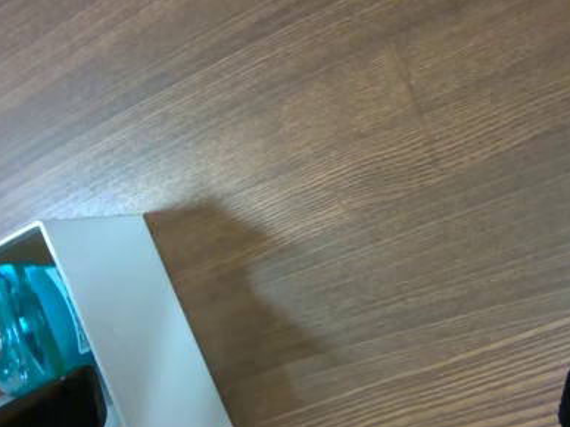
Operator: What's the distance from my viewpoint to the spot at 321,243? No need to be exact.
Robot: About 35cm
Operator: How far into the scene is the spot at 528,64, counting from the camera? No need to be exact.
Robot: About 30cm
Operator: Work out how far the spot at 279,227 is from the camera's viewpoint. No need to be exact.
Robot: About 36cm
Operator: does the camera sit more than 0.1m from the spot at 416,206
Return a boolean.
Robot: True
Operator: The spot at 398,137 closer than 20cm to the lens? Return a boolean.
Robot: False
